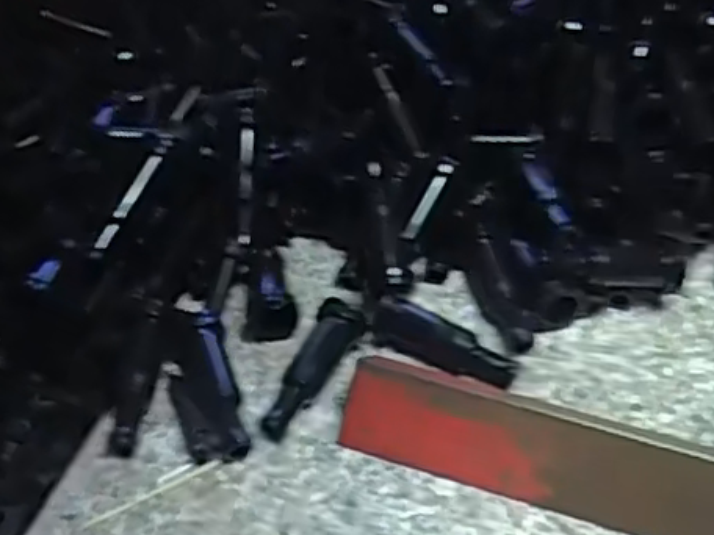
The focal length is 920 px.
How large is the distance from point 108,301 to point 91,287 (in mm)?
10

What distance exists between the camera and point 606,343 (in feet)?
1.38

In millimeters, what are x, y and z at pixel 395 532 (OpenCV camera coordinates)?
(14, 100, 348)

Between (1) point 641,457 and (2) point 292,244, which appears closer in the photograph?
(1) point 641,457

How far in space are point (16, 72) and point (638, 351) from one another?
0.39m

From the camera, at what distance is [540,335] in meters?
0.42

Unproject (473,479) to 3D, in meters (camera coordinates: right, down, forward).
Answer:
(0.046, 0.084, 0.364)

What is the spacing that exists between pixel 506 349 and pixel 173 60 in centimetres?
26.5

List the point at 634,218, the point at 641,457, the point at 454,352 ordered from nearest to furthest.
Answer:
the point at 641,457, the point at 454,352, the point at 634,218

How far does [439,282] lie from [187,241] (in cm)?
12.3

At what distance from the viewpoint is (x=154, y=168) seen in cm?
43.4

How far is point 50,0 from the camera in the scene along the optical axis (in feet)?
2.12

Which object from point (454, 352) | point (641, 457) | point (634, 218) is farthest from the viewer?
point (634, 218)

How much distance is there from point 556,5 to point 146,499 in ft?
1.07

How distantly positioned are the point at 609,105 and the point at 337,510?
243 mm

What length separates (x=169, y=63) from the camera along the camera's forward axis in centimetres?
52.9

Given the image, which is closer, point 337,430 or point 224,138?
point 337,430

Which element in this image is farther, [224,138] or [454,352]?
[224,138]

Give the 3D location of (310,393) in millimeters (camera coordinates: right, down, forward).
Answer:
(-20, 53, 389)

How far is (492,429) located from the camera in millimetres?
366

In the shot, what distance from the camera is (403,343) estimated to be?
0.41 metres

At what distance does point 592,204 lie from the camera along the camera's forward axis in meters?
0.44

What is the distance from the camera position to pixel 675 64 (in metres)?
0.47
